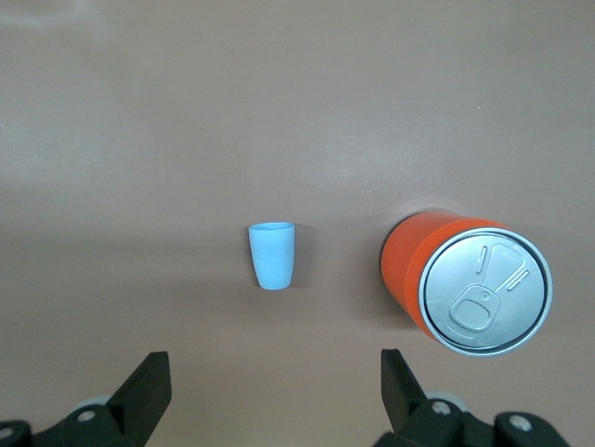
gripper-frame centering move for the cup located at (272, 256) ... left: 30 mm, then down: 43 mm
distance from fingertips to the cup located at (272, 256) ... 436 mm
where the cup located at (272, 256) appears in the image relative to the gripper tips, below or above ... above
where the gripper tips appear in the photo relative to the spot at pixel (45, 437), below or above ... above
